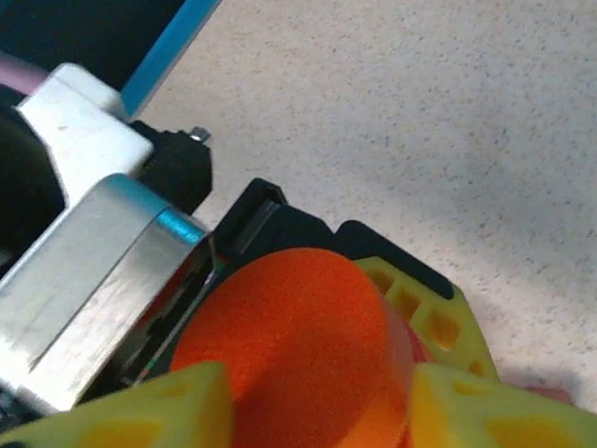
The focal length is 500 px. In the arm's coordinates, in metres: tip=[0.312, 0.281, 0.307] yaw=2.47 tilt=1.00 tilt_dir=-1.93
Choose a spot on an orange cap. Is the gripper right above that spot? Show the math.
Orange cap: pixel (314, 348)
Spot straight below the gripper: (319, 389)
Offset right in the picture ≈ 0.001 m
Offset up in the picture ≈ 0.006 m
Picture right, in the arm's axes = (cos(yaw), sin(yaw)) = (cos(2.47), sin(2.47)) = (-0.783, 0.622)
Picture up, in the arm's axes = (-sin(yaw), cos(yaw)) = (-0.622, -0.783)
Move = offset right × picture right + offset up × picture up = 0.001 × (-0.783, 0.622) + 0.006 × (-0.622, -0.783) = (-0.005, -0.004) m
Goal = tip + move = (0.312, 0.281) + (-0.005, -0.004) = (0.307, 0.277) m
Length of the move = √((-0.005)² + (-0.004)²) = 0.006 m
Lined up (within 0.02 m)? 0.006 < 0.02, so yes
